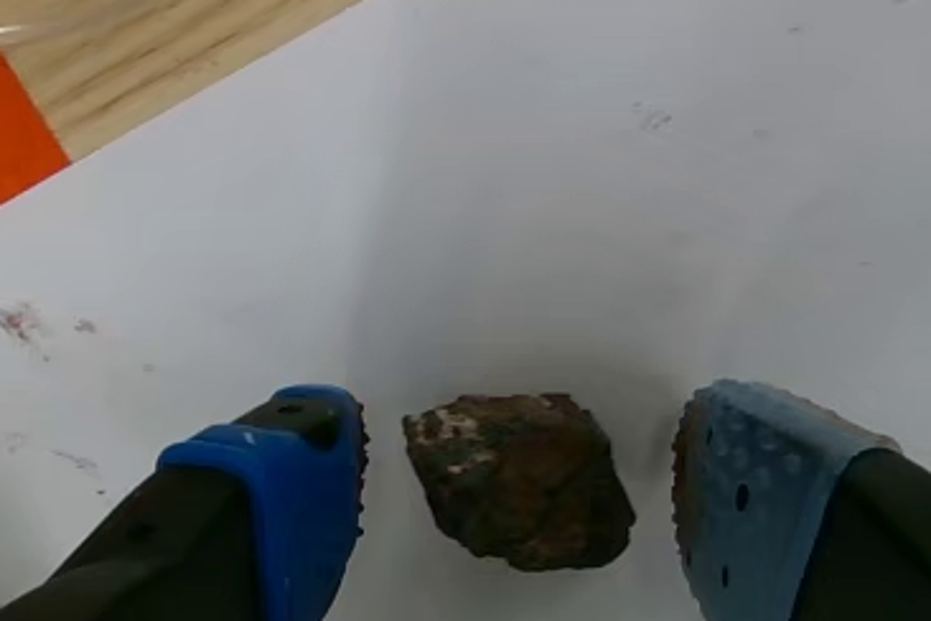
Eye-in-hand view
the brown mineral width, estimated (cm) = 2.2
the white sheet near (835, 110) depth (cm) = 10.5
